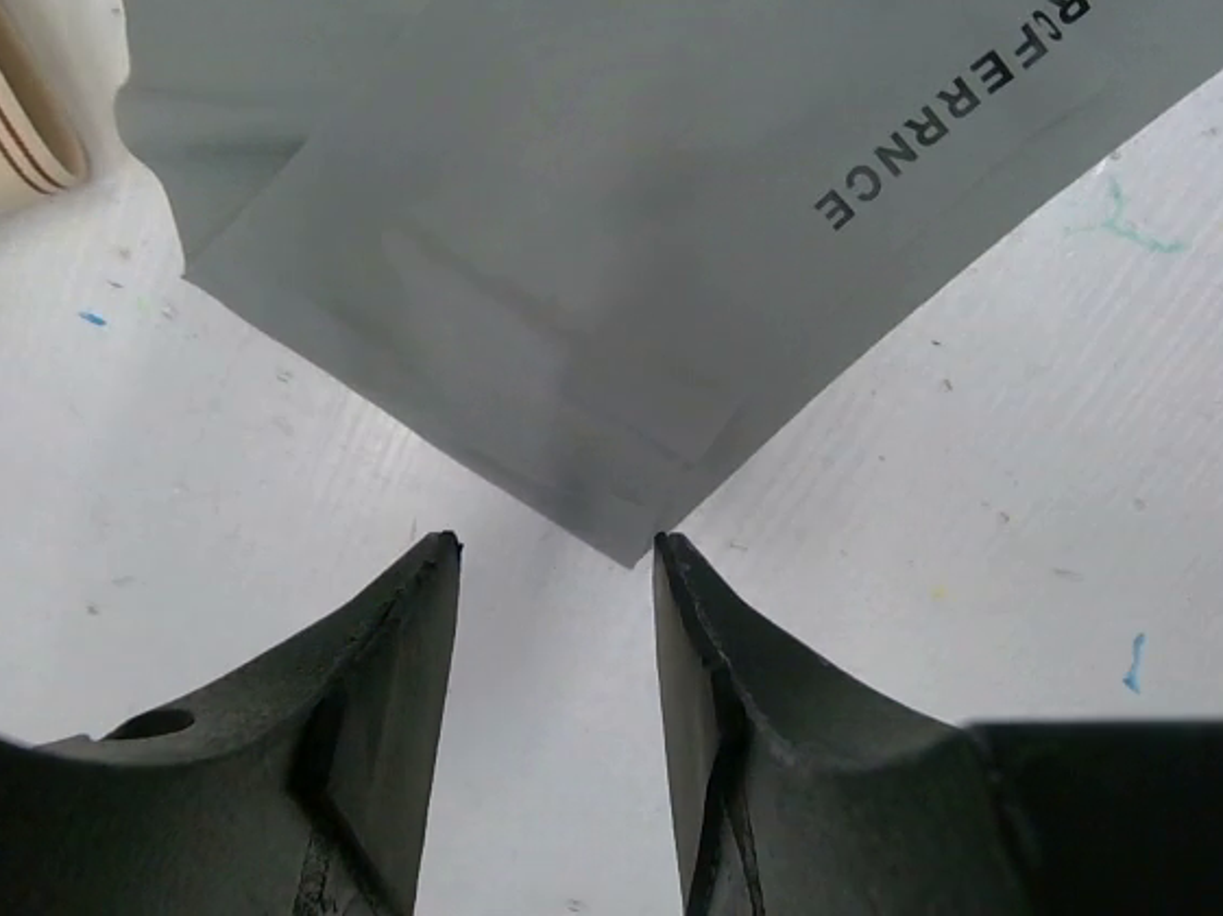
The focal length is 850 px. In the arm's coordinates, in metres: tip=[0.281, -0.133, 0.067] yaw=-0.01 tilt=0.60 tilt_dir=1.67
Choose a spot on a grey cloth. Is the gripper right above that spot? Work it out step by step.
Grey cloth: pixel (583, 162)
Where the gripper would land: (586, 442)
Error right in the picture ≈ -0.001 m
Error up in the picture ≈ 0.065 m
Picture right, in the arm's axes = (cos(yaw), sin(yaw)) = (cos(-0.01), sin(-0.01)) = (1.000, -0.010)
Picture up, in the arm's axes = (-sin(yaw), cos(yaw)) = (0.010, 1.000)
Move = error right × picture right + error up × picture up = -0.001 × (1.000, -0.010) + 0.065 × (0.010, 1.000) = (0.000, 0.065) m
Target = tip + move = (0.281, -0.133) + (0.000, 0.065) = (0.281, -0.068) m
Length of the move = √(0.000² + 0.065²) = 0.065 m
Lined up (within 0.02 m)? 0.065 ≥ 0.02, so no
